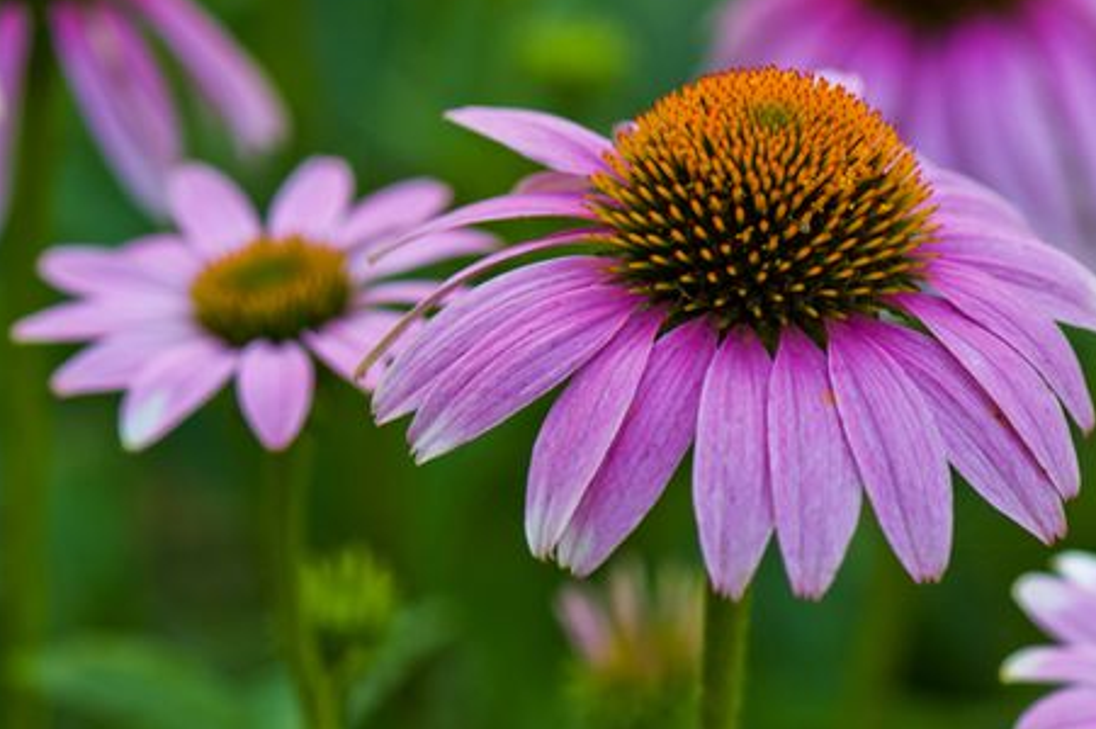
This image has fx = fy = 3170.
Measured across, the flower's disc florets at (764, 202) comes to 37 mm.
Measured from the camera, the flower's disc florets at (764, 202) is 345 mm away.
The breadth of the drooping petal at (810, 467) is about 8 mm.
